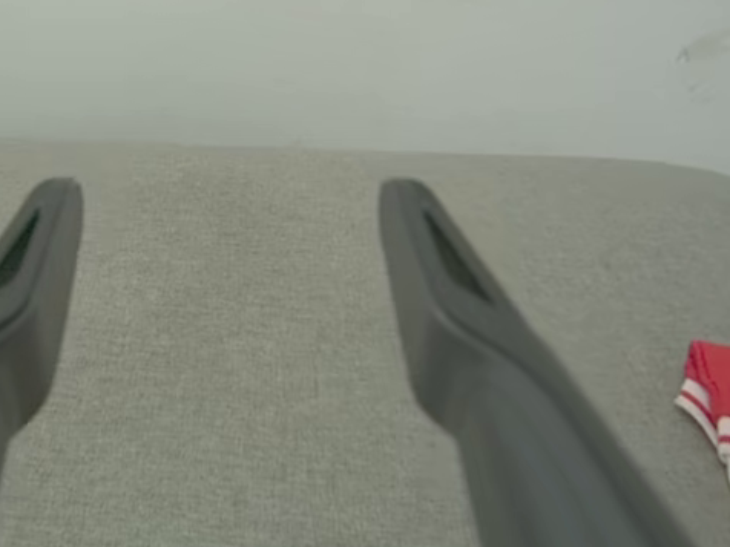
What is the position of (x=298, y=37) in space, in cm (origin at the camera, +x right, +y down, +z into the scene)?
(-5.8, -21.2, 66.1)

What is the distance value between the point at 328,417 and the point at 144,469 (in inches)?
3.08

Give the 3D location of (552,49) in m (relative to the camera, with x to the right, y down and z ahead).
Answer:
(0.165, -0.200, 0.688)

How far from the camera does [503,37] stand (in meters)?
0.68

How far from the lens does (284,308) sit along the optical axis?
1.232 feet

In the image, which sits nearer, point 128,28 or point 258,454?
point 258,454

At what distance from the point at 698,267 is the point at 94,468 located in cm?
33.5

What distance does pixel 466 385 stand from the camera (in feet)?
0.28

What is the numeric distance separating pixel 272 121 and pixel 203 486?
1.555 ft

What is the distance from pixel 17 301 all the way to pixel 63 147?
0.48m

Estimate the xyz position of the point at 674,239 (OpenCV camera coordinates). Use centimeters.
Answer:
(17.5, -2.2, 47.4)

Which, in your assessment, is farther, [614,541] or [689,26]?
[689,26]

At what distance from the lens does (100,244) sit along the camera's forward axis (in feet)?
1.32

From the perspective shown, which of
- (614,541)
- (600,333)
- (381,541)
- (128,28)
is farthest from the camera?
(128,28)

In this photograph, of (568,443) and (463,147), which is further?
(463,147)

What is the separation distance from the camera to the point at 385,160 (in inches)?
20.95

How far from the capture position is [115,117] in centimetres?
69.2

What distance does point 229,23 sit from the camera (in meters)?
0.65

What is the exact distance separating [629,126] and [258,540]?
585 mm

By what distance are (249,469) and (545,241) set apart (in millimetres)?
231

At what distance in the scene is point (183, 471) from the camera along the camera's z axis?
0.30m

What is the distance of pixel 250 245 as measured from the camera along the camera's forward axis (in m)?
0.41

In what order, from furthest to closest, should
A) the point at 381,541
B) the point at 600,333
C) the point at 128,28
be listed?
the point at 128,28
the point at 600,333
the point at 381,541
